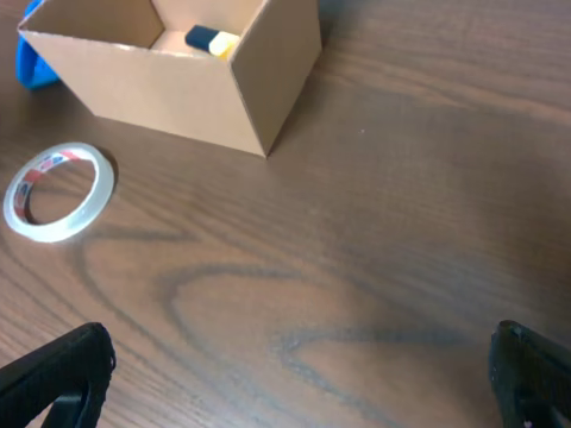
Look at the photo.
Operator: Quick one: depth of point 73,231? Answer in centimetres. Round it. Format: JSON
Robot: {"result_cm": 32}
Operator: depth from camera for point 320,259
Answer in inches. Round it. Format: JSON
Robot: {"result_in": 11}
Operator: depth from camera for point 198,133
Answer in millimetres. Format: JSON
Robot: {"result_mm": 329}
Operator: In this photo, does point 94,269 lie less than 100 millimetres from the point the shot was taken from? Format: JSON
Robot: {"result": false}
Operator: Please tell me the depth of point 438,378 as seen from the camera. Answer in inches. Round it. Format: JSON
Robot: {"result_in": 9}
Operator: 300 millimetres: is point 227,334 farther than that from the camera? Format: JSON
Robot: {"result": false}
